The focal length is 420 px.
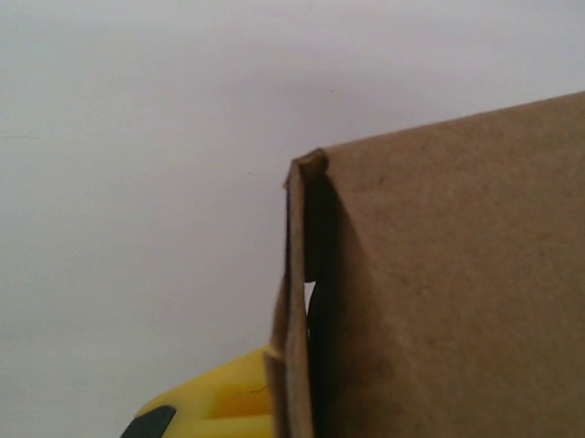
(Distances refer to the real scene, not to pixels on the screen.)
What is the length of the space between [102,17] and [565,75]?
1.378ft

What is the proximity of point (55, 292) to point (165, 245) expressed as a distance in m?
0.06

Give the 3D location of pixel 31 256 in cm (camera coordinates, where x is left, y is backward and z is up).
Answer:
(13.6, -21.8, -1.9)

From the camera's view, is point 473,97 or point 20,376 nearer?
point 20,376

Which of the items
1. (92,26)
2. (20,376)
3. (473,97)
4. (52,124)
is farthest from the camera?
(473,97)

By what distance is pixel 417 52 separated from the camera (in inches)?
14.03

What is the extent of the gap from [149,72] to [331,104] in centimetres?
13.0

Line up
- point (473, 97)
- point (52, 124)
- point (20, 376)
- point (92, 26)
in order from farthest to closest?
point (473, 97)
point (92, 26)
point (52, 124)
point (20, 376)

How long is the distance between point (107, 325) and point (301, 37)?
9.92 inches

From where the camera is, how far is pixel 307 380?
0.240 ft

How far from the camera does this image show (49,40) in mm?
270

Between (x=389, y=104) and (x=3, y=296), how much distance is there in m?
0.28

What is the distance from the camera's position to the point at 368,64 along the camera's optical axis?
335mm

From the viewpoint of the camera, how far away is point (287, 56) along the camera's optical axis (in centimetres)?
31.7

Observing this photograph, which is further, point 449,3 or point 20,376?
point 449,3

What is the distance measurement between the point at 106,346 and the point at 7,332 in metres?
0.04

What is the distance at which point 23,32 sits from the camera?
10.54 inches

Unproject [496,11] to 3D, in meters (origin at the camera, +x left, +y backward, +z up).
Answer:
(-0.209, -0.411, 0.213)

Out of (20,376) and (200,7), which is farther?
(200,7)

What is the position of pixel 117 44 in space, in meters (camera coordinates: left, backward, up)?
(0.120, -0.282, 0.120)

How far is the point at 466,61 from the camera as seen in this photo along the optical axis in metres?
0.37

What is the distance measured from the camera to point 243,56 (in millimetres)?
306

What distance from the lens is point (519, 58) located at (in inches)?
15.34
